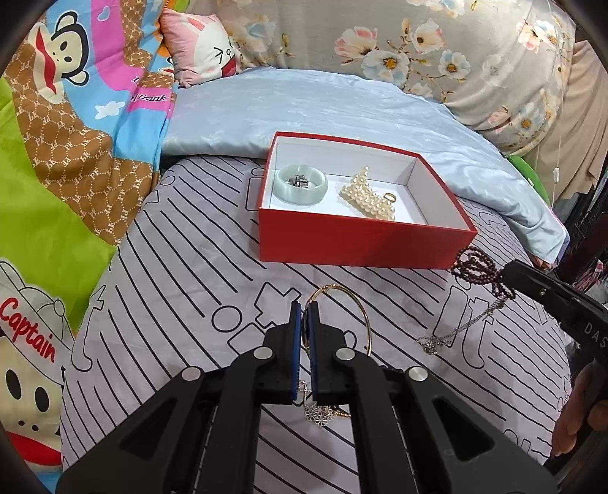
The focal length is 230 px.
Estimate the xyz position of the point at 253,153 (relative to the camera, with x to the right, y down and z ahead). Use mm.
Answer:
(-78, -143, 334)

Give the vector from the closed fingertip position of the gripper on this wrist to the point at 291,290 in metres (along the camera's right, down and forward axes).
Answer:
(-0.011, 0.005, 0.079)

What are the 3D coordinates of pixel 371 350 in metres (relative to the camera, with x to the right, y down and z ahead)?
(0.058, 0.088, 0.179)

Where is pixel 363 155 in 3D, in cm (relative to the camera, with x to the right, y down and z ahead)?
(9.1, -13.8, 32.9)

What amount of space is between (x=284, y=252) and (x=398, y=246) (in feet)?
0.359

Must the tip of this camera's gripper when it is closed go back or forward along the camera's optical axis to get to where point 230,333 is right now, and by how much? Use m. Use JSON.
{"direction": "forward", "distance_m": 0.043}

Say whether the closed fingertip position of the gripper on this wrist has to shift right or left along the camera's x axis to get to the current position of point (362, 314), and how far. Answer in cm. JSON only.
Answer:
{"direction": "right", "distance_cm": 5.3}

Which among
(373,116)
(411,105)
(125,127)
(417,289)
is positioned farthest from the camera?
(411,105)

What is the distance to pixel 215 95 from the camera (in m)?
0.500

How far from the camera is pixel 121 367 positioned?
129 millimetres

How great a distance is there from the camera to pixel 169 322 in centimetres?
16.8

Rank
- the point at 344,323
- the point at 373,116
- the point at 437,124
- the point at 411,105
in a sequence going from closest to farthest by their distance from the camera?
1. the point at 344,323
2. the point at 373,116
3. the point at 437,124
4. the point at 411,105

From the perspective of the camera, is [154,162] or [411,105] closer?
[154,162]

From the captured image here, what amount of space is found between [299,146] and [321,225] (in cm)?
18.0

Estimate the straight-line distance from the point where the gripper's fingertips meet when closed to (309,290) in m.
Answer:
0.081

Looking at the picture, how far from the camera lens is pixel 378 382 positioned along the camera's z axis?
0.063 m

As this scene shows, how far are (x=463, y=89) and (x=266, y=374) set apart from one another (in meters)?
1.315

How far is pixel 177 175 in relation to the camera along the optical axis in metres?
0.304

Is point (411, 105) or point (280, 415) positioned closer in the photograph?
point (280, 415)

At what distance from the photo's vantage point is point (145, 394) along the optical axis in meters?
0.122

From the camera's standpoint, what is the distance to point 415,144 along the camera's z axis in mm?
438

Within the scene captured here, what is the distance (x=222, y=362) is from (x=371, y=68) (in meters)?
1.169

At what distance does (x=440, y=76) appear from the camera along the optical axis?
73.8 centimetres

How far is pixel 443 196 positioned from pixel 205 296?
30.4cm

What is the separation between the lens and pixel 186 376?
6.3cm

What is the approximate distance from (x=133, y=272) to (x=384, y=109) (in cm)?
76.7

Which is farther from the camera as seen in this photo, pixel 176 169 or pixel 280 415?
pixel 176 169
